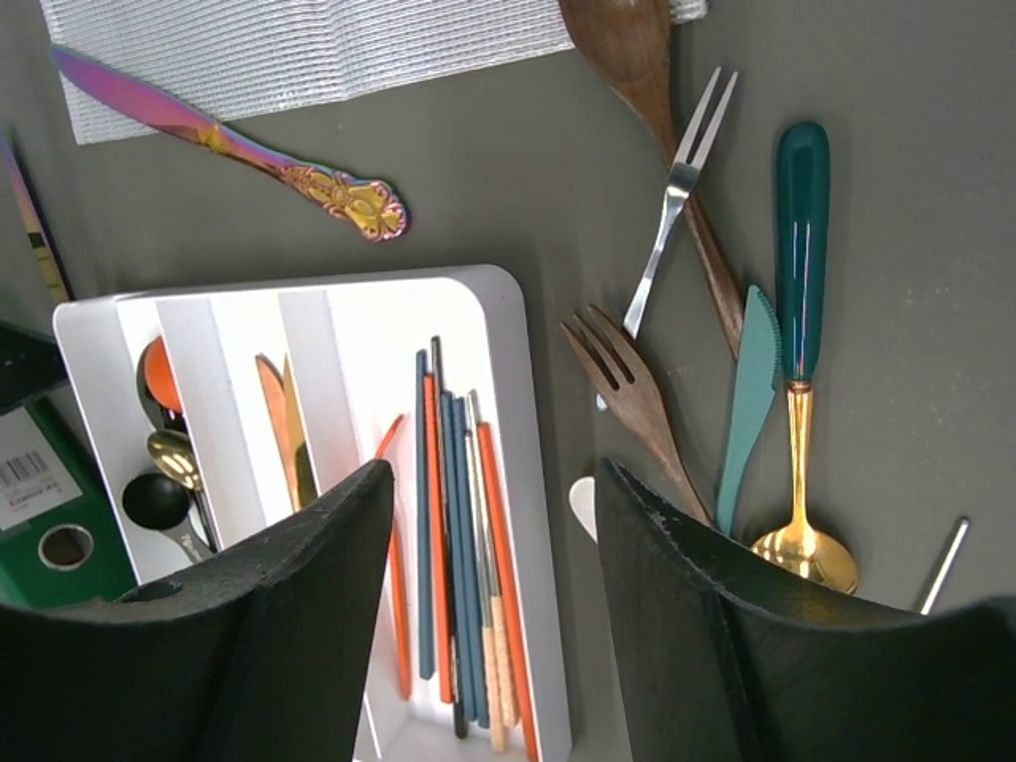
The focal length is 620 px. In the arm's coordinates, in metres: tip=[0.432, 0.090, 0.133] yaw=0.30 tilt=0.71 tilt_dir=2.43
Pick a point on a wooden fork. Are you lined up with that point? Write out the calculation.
Wooden fork: pixel (623, 380)
Where the gripper would land if it went straight down: (609, 369)
Error right in the picture: about 0.005 m
Error up in the picture: about -0.004 m
Picture right, in the arm's axes = (cos(yaw), sin(yaw)) = (cos(0.30), sin(0.30)) = (0.955, 0.296)
Picture up, in the arm's axes = (-sin(yaw), cos(yaw)) = (-0.296, 0.955)
Move = error right * picture right + error up * picture up = 0.005 * (0.955, 0.296) + (-0.004) * (-0.296, 0.955) = (0.006, -0.002) m
Target = tip + move = (0.432, 0.090) + (0.006, -0.002) = (0.438, 0.088) m
Length of the move = sqrt(0.006^2 + (-0.002)^2) = 0.006 m
Lined up (within 0.02 m)? 0.006 < 0.02, so yes
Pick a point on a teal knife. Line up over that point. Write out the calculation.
Teal knife: pixel (759, 340)
Where the gripper would land if it went straight down: (609, 369)
Error right in the picture: about 0.053 m
Error up in the picture: about 0.017 m
Picture right, in the arm's axes = (cos(yaw), sin(yaw)) = (cos(0.30), sin(0.30)) = (0.955, 0.296)
Picture up, in the arm's axes = (-sin(yaw), cos(yaw)) = (-0.296, 0.955)
Move = error right * picture right + error up * picture up = 0.053 * (0.955, 0.296) + 0.017 * (-0.296, 0.955) = (0.046, 0.032) m
Target = tip + move = (0.432, 0.090) + (0.046, 0.032) = (0.478, 0.122) m
Length of the move = sqrt(0.046^2 + 0.032^2) = 0.056 m
Lined up to begin with (within 0.02 m)? 0.056 >= 0.02, so no
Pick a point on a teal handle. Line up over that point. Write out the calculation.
Teal handle: pixel (802, 154)
Where the gripper would land if it went straight down: (609, 369)
Error right in the picture: about 0.060 m
Error up in the picture: about 0.078 m
Picture right, in the arm's axes = (cos(yaw), sin(yaw)) = (cos(0.30), sin(0.30)) = (0.955, 0.296)
Picture up, in the arm's axes = (-sin(yaw), cos(yaw)) = (-0.296, 0.955)
Move = error right * picture right + error up * picture up = 0.060 * (0.955, 0.296) + 0.078 * (-0.296, 0.955) = (0.034, 0.092) m
Target = tip + move = (0.432, 0.090) + (0.034, 0.092) = (0.466, 0.182) m
Length of the move = sqrt(0.034^2 + 0.092^2) = 0.098 m
Lined up to begin with (within 0.02 m)? 0.098 >= 0.02, so no
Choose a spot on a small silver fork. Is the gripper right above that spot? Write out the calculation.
Small silver fork: pixel (686, 170)
Where the gripper would land if it went straight down: (609, 369)
Error right in the picture: about 0.024 m
Error up in the picture: about 0.073 m
Picture right, in the arm's axes = (cos(yaw), sin(yaw)) = (cos(0.30), sin(0.30)) = (0.955, 0.296)
Picture up, in the arm's axes = (-sin(yaw), cos(yaw)) = (-0.296, 0.955)
Move = error right * picture right + error up * picture up = 0.024 * (0.955, 0.296) + 0.073 * (-0.296, 0.955) = (0.001, 0.077) m
Target = tip + move = (0.432, 0.090) + (0.001, 0.077) = (0.433, 0.167) m
Length of the move = sqrt(0.001^2 + 0.077^2) = 0.077 m
Lined up (within 0.02 m)? 0.077 >= 0.02, so no
